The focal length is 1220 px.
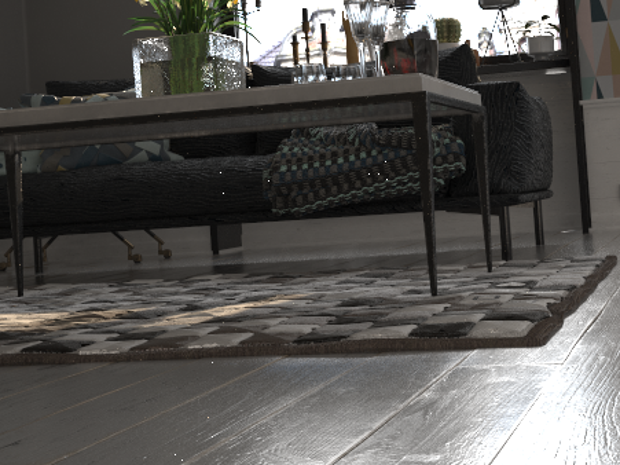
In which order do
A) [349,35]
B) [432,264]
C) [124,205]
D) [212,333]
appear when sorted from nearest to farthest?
[212,333], [432,264], [124,205], [349,35]

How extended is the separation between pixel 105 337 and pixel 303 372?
624 millimetres

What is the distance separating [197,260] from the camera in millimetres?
5457

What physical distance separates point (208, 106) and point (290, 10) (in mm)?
36174

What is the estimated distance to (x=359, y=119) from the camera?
335 centimetres

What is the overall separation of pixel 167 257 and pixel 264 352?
12.9ft

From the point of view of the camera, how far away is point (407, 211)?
13.0ft

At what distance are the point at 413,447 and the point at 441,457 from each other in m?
0.06

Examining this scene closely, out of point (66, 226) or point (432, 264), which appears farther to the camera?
point (66, 226)

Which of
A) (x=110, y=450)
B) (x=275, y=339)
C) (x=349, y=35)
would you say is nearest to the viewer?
(x=110, y=450)

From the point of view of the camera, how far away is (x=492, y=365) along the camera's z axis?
1.74 meters

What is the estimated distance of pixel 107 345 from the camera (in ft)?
7.28

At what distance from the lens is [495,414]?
4.49ft

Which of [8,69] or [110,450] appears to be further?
[8,69]

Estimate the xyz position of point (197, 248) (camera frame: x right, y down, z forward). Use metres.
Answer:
(-0.54, 0.07, 6.01)

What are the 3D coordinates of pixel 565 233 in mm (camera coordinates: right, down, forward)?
(1175, 6, 5533)

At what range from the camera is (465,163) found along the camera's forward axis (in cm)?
387

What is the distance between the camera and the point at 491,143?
12.7 feet

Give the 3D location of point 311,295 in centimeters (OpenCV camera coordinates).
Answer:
(1, 15, 291)

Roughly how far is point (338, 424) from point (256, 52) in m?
37.9

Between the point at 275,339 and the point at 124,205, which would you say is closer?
the point at 275,339

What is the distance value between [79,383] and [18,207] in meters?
1.92

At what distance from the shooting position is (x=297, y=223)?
616cm
